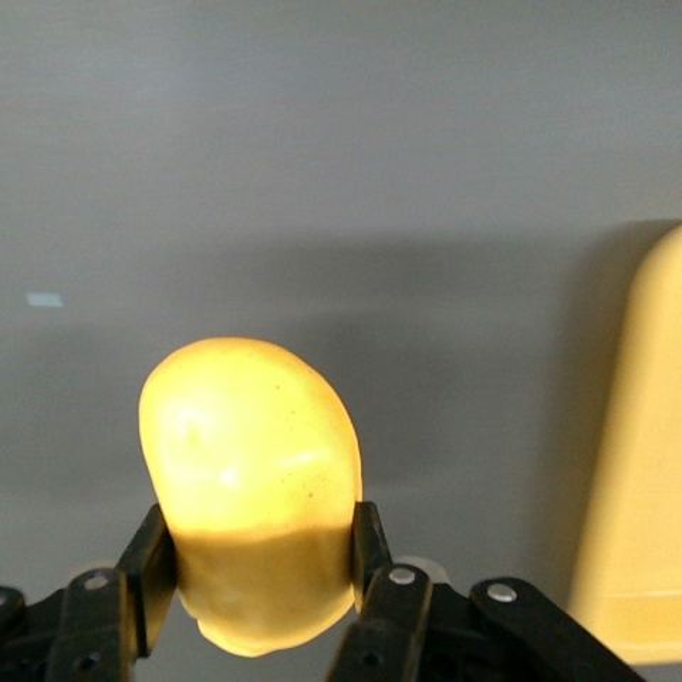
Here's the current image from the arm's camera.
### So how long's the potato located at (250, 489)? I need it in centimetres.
Estimated 8.0 cm.

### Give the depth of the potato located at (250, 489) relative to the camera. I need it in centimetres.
Roughly 12.5 cm from the viewpoint.

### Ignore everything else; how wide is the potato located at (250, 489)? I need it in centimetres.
About 5.2 cm across.

